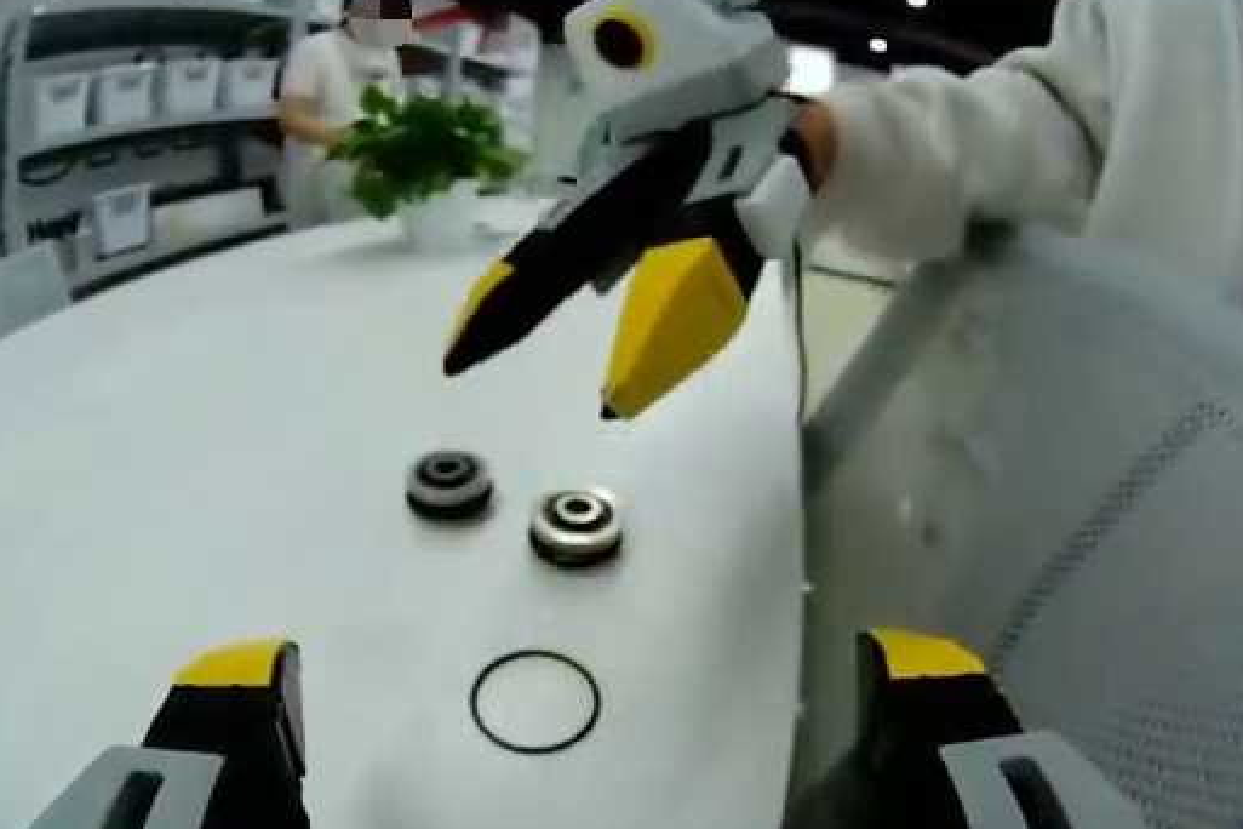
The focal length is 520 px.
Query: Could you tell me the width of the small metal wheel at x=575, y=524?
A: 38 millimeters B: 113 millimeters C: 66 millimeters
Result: A: 38 millimeters
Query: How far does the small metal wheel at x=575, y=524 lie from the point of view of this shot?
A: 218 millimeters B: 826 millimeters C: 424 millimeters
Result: A: 218 millimeters
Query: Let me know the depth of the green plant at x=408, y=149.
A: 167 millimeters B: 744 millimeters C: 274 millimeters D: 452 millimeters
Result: B: 744 millimeters
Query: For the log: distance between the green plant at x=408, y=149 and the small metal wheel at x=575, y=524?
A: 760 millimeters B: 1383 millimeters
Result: A: 760 millimeters
